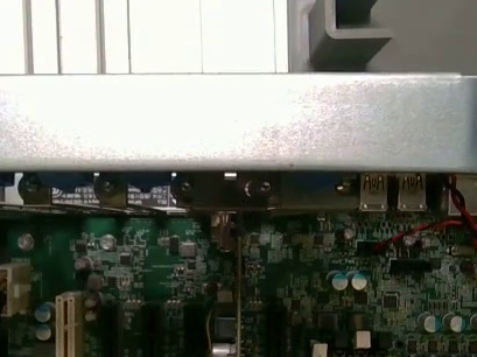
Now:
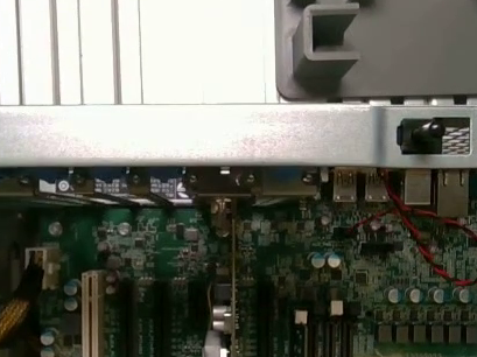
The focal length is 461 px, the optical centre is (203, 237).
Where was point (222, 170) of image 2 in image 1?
[226, 174]
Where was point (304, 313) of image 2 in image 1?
[324, 346]
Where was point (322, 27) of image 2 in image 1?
[344, 1]
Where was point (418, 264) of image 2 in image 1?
[458, 285]
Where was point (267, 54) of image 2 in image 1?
[279, 34]
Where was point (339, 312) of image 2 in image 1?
[367, 345]
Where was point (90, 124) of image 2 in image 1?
[21, 104]
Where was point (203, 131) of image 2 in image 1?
[198, 116]
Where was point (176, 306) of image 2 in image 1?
[170, 334]
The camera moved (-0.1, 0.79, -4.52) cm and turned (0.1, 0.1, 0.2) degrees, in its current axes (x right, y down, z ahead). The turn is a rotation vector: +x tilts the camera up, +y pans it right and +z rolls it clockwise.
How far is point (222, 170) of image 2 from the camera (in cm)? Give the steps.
In image 1: (226, 174)
Lens distortion: small
With the camera's turn undone = (226, 174) rotated by (-0.1, -0.1, -0.2) degrees = (225, 175)
Shift in y = 175 − 170 = 5 px, too small to triangulate
Depth by eye ≈ 16.3 cm
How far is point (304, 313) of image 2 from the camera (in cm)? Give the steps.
In image 1: (324, 346)
Lens distortion: small
With the camera's turn undone = (324, 346) rotated by (-0.1, -0.1, -0.2) degrees = (324, 346)
Shift in y = 346 − 313 = 33 px
Pixels from centre = 346 − 237 = 109 px
Depth = (focal length × move down − pixels from centre × move ahead) ÷ shift = (461 × 0.79 − 109 × (-4.52)) ÷ 33 = (364.19 − (-492.68)) ÷ 33 = 856.87 ÷ 33 = 26.0 cm
